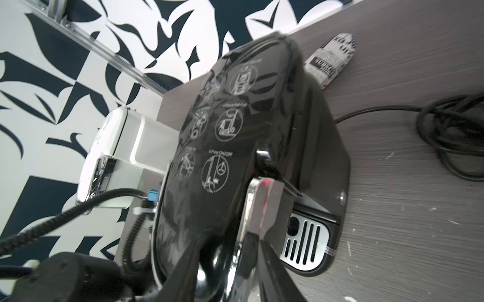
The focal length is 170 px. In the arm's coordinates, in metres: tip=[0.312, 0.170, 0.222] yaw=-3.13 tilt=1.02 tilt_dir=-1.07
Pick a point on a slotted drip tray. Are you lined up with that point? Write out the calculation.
Slotted drip tray: at (304, 243)
Going straight down, the gripper lands at: (234, 248)
Error right in the picture ≈ -0.024 m, ignoring height (the point only appears right of the landing spot because of the viewpoint)
Error up in the picture ≈ -0.009 m, ignoring height (the point only appears above the landing spot because of the viewpoint)
Picture right, in the arm's axes = (cos(yaw), sin(yaw)) = (cos(-3.13), sin(-3.13)) = (-1.000, -0.012)
Picture up, in the arm's axes = (-sin(yaw), cos(yaw)) = (0.012, -1.000)
Move = error right * picture right + error up * picture up = -0.024 * (-1.000, -0.012) + (-0.009) * (0.012, -1.000) = (0.024, 0.009) m
Target = tip + move = (0.312, 0.170) + (0.024, 0.009) = (0.336, 0.179) m
Distance to move = sqrt(0.024^2 + 0.009^2) = 0.026 m
Lined up (within 0.02 m)? 0.026 >= 0.02, so no
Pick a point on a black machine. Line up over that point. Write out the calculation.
Black machine: at (222, 156)
Going straight down, the gripper lands at: (234, 248)
Error right in the picture ≈ -0.004 m
Error up in the picture ≈ 0.050 m
Picture right, in the arm's axes = (cos(yaw), sin(yaw)) = (cos(-3.13), sin(-3.13)) = (-1.000, -0.012)
Picture up, in the arm's axes = (-sin(yaw), cos(yaw)) = (0.012, -1.000)
Move = error right * picture right + error up * picture up = -0.004 * (-1.000, -0.012) + 0.050 * (0.012, -1.000) = (0.005, -0.050) m
Target = tip + move = (0.312, 0.170) + (0.005, -0.050) = (0.317, 0.120) m
Distance to move = sqrt(0.005^2 + (-0.050)^2) = 0.050 m
Lined up to begin with (within 0.02 m)? 0.050 >= 0.02, so no
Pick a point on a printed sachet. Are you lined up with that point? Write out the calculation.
Printed sachet: at (332, 60)
Going straight down, the gripper lands at: (234, 248)
Error right in the picture ≈ 0.068 m
Error up in the picture ≈ 0.256 m
Picture right, in the arm's axes = (cos(yaw), sin(yaw)) = (cos(-3.13), sin(-3.13)) = (-1.000, -0.012)
Picture up, in the arm's axes = (-sin(yaw), cos(yaw)) = (0.012, -1.000)
Move = error right * picture right + error up * picture up = 0.068 * (-1.000, -0.012) + 0.256 * (0.012, -1.000) = (-0.065, -0.257) m
Target = tip + move = (0.312, 0.170) + (-0.065, -0.257) = (0.247, -0.087) m
Distance to move = sqrt((-0.065)^2 + (-0.257)^2) = 0.265 m
Lined up (within 0.02 m)? 0.265 >= 0.02, so no
